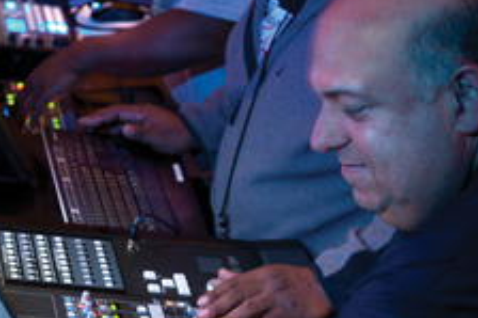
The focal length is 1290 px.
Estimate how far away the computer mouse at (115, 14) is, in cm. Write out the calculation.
Opposite edges: (91, 14), (145, 11)
Physical size ≈ 15.4 cm
Apparent size = √((145 − 91)² + (14 − 11)²) = 54 px
Distance from the camera = focal length × physical size / apparent size = 1290 × 15.4 / 54 = 367.9 cm
